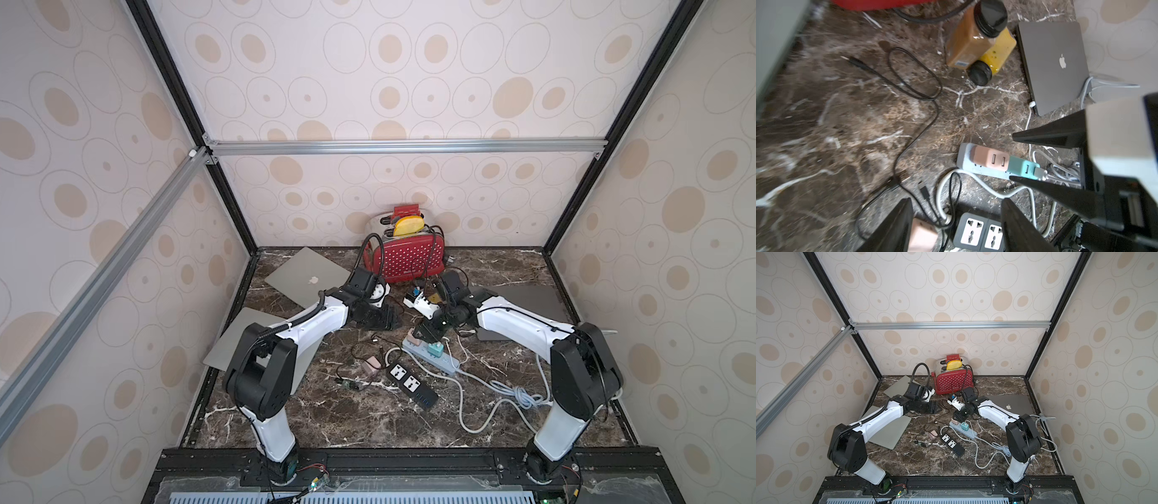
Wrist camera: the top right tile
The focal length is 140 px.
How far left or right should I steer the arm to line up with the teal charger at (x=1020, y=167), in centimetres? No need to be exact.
Right 10 cm.

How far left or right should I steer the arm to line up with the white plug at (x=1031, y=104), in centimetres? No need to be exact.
Right 18 cm.

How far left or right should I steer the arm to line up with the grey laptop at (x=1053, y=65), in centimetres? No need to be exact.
Right 27 cm.

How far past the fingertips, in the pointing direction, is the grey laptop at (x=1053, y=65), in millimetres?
Approximately 345 mm.

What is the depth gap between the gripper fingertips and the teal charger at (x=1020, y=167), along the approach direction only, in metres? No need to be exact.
Approximately 0.10 m.

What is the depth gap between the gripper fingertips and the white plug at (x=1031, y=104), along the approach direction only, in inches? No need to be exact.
Approximately 10 in.

